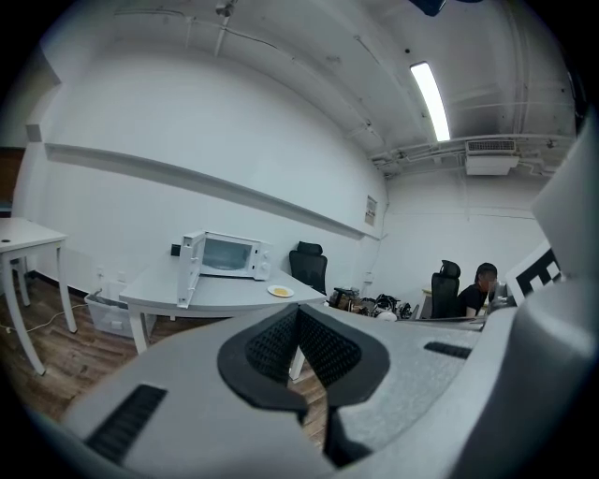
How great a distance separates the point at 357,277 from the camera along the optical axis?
2.743m

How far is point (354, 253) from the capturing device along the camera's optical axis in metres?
2.658

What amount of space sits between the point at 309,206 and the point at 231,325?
5.790ft

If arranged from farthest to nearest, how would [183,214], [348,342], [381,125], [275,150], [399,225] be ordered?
[399,225] > [381,125] > [275,150] > [183,214] > [348,342]

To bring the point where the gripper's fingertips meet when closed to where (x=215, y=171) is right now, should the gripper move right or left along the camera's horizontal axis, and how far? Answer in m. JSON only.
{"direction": "left", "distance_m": 0.766}

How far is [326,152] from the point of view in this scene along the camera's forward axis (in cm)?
186.7

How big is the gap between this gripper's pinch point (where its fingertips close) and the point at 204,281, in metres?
0.757

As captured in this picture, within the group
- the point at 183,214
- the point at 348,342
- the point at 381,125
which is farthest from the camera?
the point at 381,125

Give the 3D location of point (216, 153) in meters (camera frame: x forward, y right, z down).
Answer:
(1.099, -0.762, -0.779)

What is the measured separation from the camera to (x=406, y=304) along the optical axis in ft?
6.343

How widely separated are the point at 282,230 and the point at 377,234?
232.9cm

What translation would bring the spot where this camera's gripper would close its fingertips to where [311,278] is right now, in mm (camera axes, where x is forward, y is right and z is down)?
(1561, 145, 445)

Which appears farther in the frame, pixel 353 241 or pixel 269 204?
pixel 353 241

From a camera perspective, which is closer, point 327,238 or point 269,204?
point 269,204

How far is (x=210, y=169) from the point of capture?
3.574 ft

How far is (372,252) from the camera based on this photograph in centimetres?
296.5

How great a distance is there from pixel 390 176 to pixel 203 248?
3.994 m

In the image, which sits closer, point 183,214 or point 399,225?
point 183,214

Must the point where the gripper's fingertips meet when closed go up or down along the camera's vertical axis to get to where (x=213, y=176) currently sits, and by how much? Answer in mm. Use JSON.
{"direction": "up", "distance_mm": 610}

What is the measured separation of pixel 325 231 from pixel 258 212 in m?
1.078

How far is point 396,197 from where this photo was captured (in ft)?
9.617

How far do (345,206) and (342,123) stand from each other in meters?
1.409

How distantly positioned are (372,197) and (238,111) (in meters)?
2.763

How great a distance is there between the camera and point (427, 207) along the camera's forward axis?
232.4 cm

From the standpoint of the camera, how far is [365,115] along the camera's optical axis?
5.399 feet

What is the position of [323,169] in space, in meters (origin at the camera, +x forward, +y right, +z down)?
(1.856, 0.347, -0.948)

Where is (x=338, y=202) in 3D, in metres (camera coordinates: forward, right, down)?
(2.083, 0.607, -0.532)
